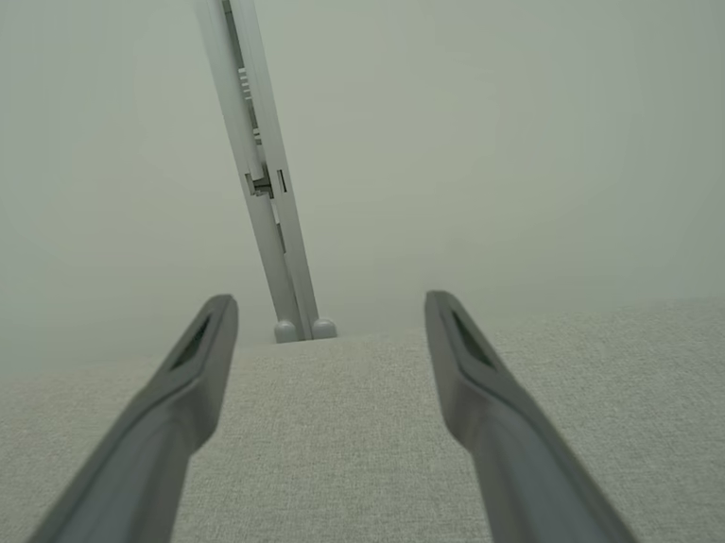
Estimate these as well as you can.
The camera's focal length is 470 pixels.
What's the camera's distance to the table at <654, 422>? Depth: 323 mm.
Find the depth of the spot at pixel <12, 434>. It's about 392 mm away.
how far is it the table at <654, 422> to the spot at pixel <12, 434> It comes to 520 mm.
